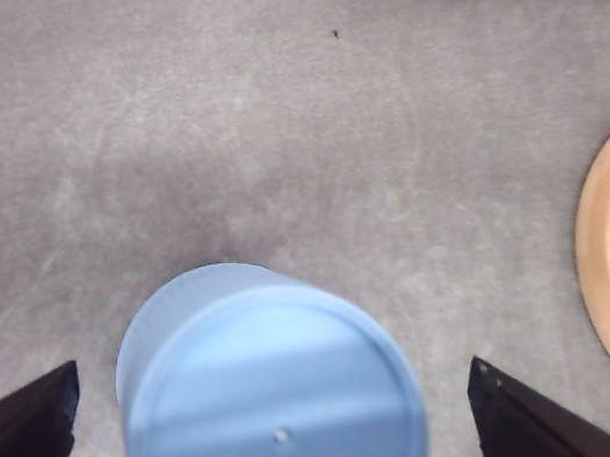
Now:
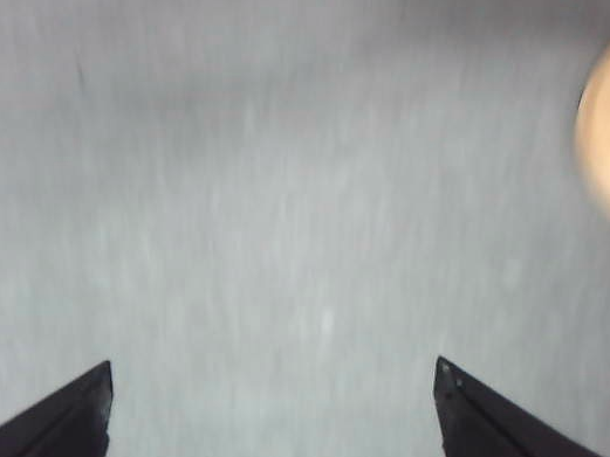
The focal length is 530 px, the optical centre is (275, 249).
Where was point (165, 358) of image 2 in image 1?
out of view
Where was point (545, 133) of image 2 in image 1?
[538, 274]
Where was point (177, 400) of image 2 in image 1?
out of view
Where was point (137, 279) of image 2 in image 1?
out of view
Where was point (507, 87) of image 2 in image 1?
[485, 200]
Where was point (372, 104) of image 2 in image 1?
[287, 210]
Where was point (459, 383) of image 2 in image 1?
on the gripper
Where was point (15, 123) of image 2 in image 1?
out of view
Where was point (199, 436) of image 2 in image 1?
out of view
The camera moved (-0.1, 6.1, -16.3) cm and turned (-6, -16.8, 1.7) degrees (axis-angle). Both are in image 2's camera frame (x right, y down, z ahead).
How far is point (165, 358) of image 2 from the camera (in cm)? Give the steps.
In image 1: out of view, so can't triangulate
Estimated depth ~ 38.3 cm
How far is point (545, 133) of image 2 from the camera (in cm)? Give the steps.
In image 1: (538, 274)
Lens distortion: small
Without the rotation = (538, 274) rotated by (6, 16.8, -1.7) degrees = (773, 205)
Parallax in x = 773 - 545 = 228 px
Pixels from centre = 773 - 275 = 498 px
Depth = (focal length * move right - pixels from centre * move ahead) / parallax = (530 * (-0.1) - 498 * (-16.3)) / 228 = (-53 - (-8117.4)) / 228 = 8064.4 / 228 = 35.4 cm
